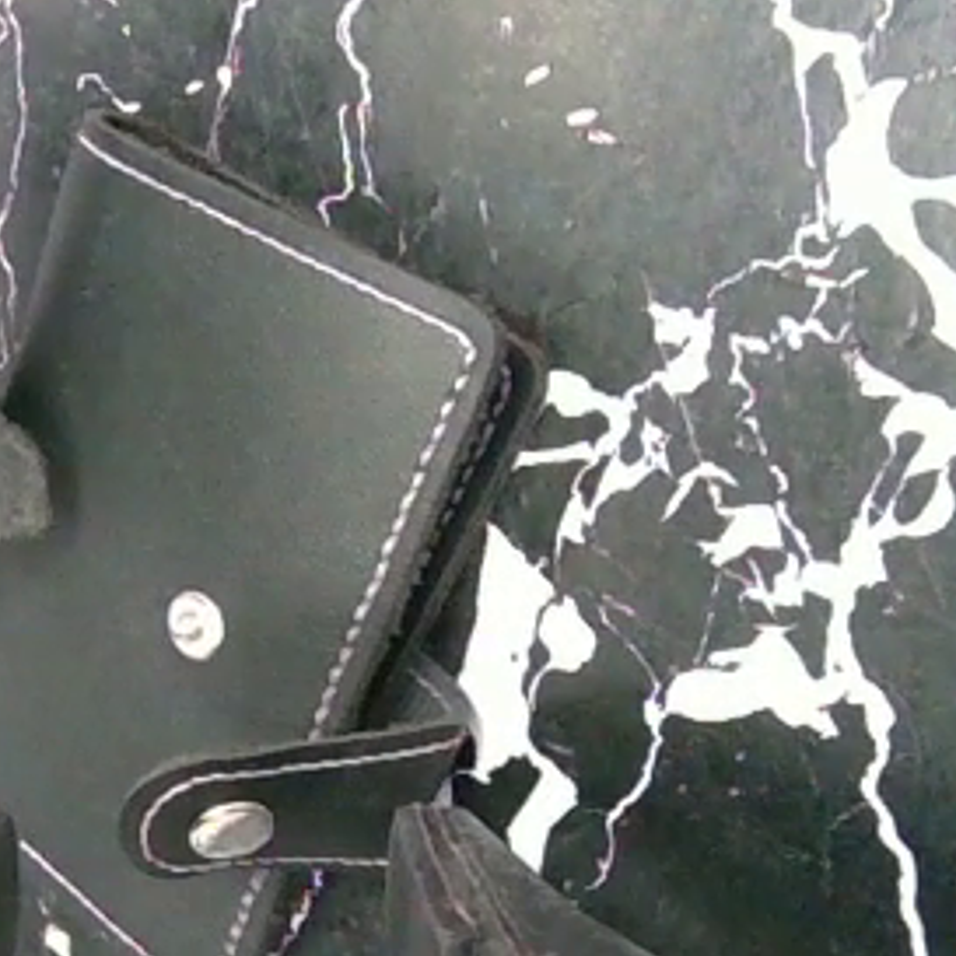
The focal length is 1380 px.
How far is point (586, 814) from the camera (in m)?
0.169
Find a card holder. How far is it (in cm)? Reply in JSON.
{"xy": [278, 425], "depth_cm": 16.6}
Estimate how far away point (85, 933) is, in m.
0.232
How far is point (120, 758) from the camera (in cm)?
19.3
